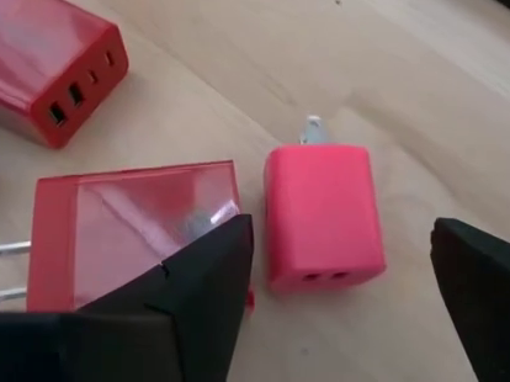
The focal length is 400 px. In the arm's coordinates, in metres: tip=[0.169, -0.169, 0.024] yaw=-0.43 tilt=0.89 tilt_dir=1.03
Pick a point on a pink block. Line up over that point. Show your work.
Pink block: pixel (319, 221)
Spot straight below the gripper: (339, 230)
Error right in the image ≈ -0.005 m
Error up in the image ≈ 0.002 m
Image right, in the arm's axes = (cos(yaw), sin(yaw)) = (cos(-0.43), sin(-0.43)) = (0.909, -0.417)
Image up, in the arm's axes = (-sin(yaw), cos(yaw)) = (0.417, 0.909)
Move = error right × image right + error up × image up = -0.005 × (0.909, -0.417) + 0.002 × (0.417, 0.909) = (-0.004, 0.004) m
Target = tip + move = (0.169, -0.169) + (-0.004, 0.004) = (0.165, -0.165) m
Distance to move = √((-0.004)² + 0.004²) = 0.006 m
Lined up already (within 0.02 m)? 0.006 < 0.02, so yes
